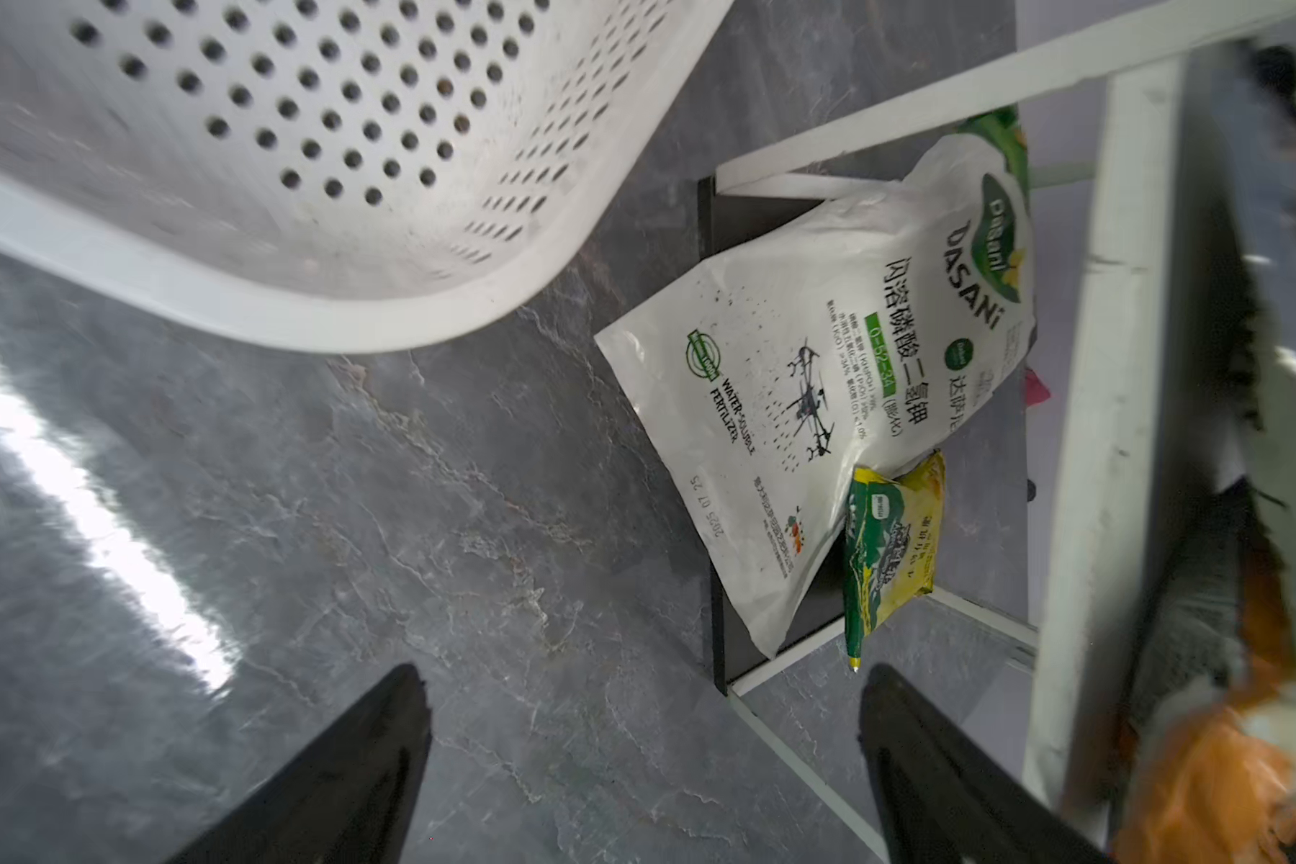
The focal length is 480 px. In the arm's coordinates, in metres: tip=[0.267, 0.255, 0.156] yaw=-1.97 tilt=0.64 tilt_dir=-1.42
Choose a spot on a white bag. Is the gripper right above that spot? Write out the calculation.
White bag: at (815, 355)
Spot straight below the gripper: (468, 498)
Offset right in the picture ≈ 0.176 m
Offset up in the picture ≈ 0.059 m
Picture right, in the arm's axes = (cos(yaw), sin(yaw)) = (cos(-1.97), sin(-1.97)) = (-0.389, -0.921)
Picture up, in the arm's axes = (-sin(yaw), cos(yaw)) = (0.921, -0.389)
Move = offset right × picture right + offset up × picture up = 0.176 × (-0.389, -0.921) + 0.059 × (0.921, -0.389) = (-0.014, -0.185) m
Target = tip + move = (0.267, 0.255) + (-0.014, -0.185) = (0.253, 0.070) m
Length of the move = √((-0.014)² + (-0.185)²) = 0.186 m
Lined up (within 0.02 m)? 0.186 ≥ 0.02, so no
